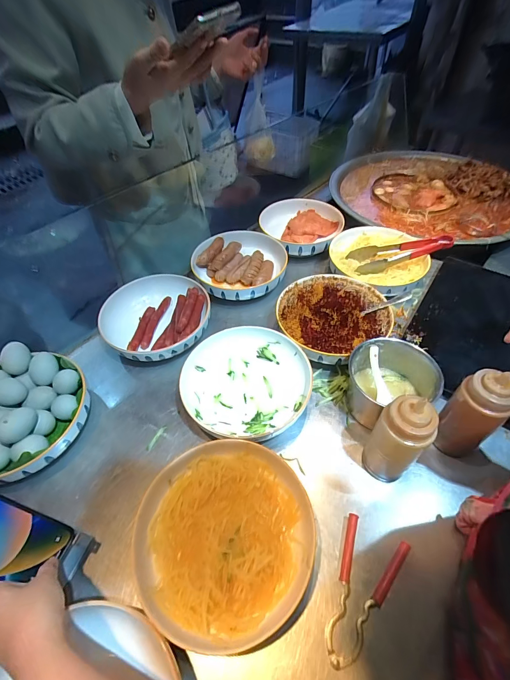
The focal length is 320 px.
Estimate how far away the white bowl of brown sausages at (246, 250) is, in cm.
79.0
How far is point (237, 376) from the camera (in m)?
0.553
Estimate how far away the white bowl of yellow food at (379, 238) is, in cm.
79.2
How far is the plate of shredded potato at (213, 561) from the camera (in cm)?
42.9
